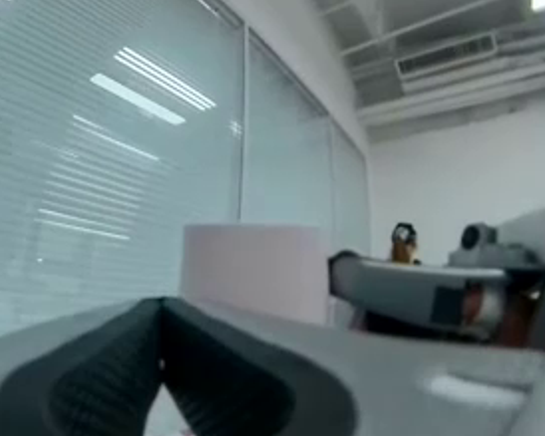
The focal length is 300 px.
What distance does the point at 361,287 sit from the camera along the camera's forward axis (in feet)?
0.585

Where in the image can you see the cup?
(257, 263)

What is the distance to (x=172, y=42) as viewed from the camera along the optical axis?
90.9cm

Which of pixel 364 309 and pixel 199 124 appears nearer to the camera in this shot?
pixel 364 309

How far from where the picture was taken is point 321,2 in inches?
101.30

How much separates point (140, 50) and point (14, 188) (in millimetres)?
592

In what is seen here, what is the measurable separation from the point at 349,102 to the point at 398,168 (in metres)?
0.941

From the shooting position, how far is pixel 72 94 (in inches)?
22.64

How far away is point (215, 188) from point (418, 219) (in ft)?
9.014

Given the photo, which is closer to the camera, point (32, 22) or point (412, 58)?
point (32, 22)

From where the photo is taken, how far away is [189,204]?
0.966 meters

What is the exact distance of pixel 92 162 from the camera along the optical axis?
2.091 feet

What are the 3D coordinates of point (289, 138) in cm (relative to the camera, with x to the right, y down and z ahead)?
(10.7, -43.4, 170.4)

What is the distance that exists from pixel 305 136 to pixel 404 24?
2.004 m

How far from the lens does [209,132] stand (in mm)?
1076

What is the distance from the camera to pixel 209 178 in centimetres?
106.4

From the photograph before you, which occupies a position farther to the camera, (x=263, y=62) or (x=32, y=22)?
(x=263, y=62)

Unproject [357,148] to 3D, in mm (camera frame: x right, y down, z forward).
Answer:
(841, -647, 3056)
